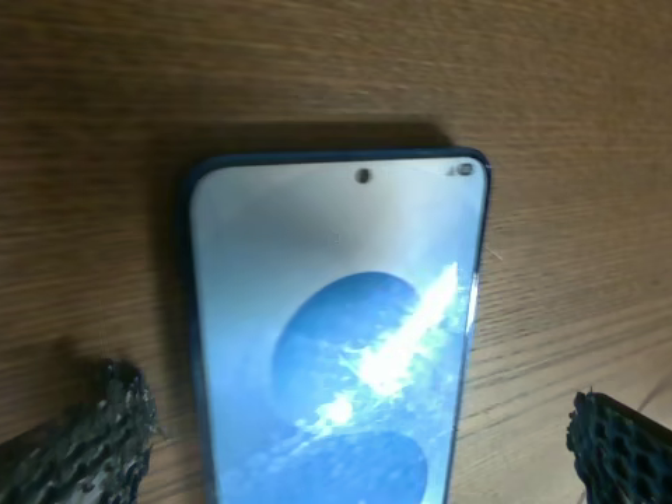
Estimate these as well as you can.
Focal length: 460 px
Operator: Along the viewing direction, how far away is the spot at (618, 437)? Tell me briefly.
Robot: 8.1 cm or so.
Operator: In this picture, how far from the camera is the spot at (114, 311)? Answer in a sentence.
Robot: That's 9.5 cm.
Operator: Going by depth from the camera, is the spot at (378, 172) the nearer one relative to the spot at (588, 104)? Yes or no?
Robot: Yes.
